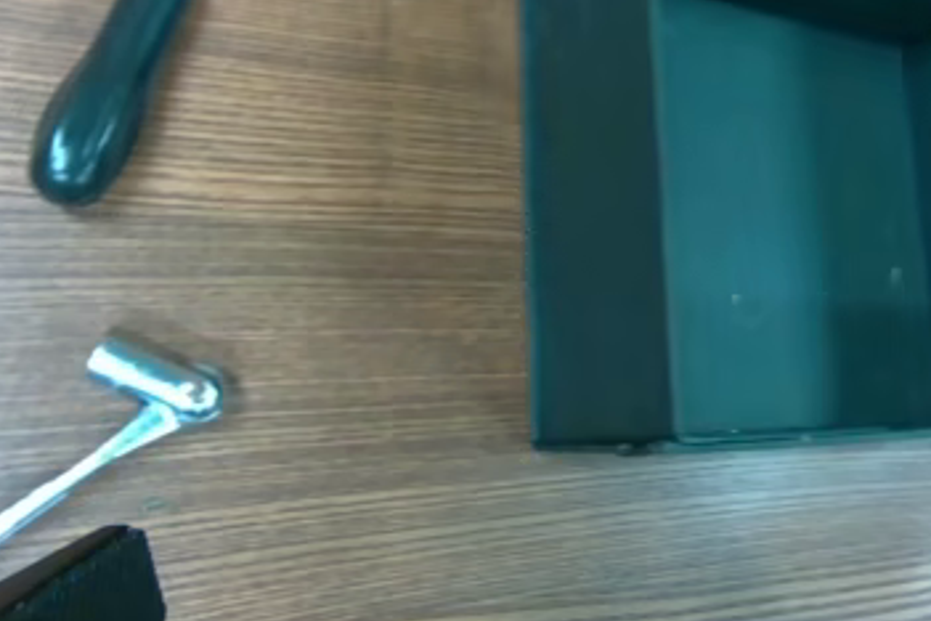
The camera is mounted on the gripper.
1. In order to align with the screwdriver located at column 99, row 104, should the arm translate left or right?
Left, that's it.
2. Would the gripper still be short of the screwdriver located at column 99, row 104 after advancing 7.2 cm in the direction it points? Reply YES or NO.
YES
